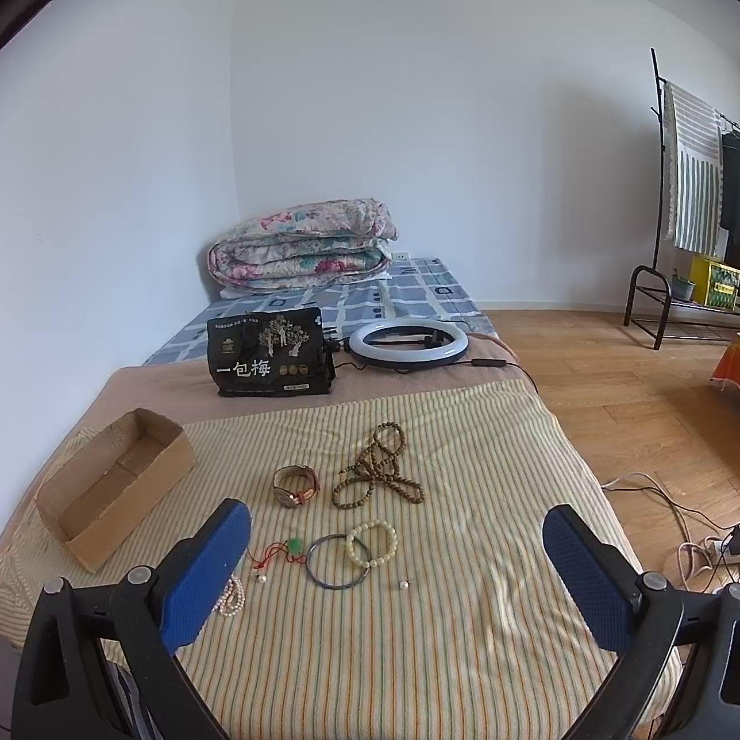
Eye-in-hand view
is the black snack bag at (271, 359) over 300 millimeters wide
No.
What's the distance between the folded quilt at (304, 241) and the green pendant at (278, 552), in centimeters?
117.5
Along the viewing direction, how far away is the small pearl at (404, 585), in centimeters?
31.5
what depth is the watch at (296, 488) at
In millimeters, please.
432
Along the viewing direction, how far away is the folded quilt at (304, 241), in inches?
47.9
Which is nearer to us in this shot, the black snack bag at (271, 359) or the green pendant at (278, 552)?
green pendant
